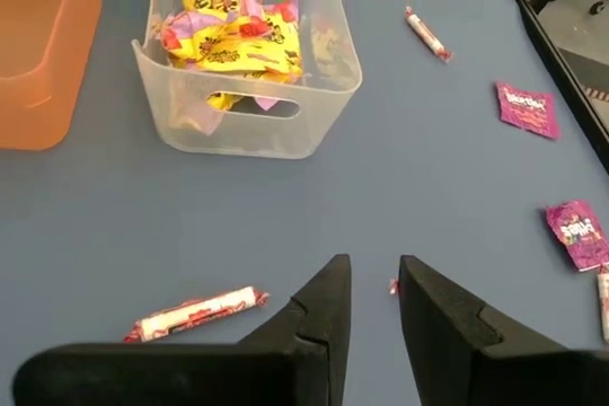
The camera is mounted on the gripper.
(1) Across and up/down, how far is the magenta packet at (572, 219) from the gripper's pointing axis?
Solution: 22.1 cm to the right, then 8.7 cm down
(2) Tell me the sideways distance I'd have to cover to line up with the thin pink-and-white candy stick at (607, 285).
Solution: 23.3 cm to the right
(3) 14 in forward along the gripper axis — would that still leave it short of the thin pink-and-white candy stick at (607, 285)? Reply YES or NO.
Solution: NO
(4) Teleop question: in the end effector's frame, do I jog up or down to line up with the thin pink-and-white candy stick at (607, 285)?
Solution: down
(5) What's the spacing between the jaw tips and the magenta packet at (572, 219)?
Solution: 34.0 cm
